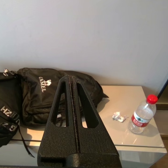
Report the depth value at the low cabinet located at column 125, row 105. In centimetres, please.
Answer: ~78.7 centimeters
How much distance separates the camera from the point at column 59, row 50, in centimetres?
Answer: ~71.1 centimeters
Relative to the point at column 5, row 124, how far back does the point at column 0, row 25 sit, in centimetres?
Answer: ~11.1 centimeters
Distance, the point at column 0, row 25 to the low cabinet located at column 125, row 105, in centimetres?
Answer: ~68.3 centimeters
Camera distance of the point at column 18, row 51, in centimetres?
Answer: ~70.0 centimeters
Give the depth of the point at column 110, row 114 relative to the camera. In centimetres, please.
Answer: ~73.7 centimeters
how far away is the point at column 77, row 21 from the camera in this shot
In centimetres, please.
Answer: ~61.7 centimeters
